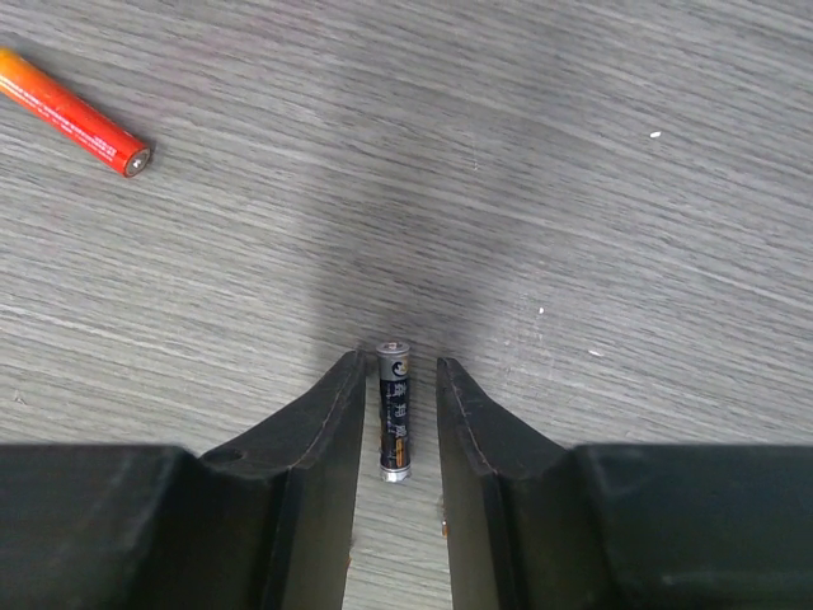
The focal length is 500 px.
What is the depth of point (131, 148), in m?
0.129
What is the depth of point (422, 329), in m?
0.149
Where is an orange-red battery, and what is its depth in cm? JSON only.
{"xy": [23, 83], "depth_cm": 12.5}
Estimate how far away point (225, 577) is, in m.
0.045
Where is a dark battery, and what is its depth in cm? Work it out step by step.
Pixel: (394, 352)
Edges: (393, 342), (393, 482)
Apparent span = 482 - 342 = 140 px
Real span ≈ 4.4 cm
Depth = focal length * real span / apparent span = 500 * 4.4 / 140 = 15.7 cm
